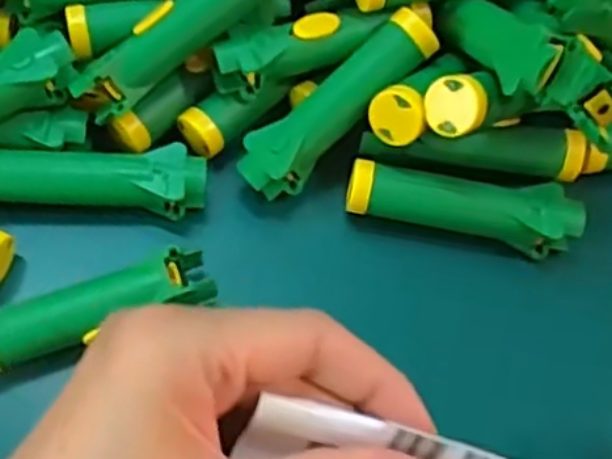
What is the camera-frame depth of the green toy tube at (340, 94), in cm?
28.4
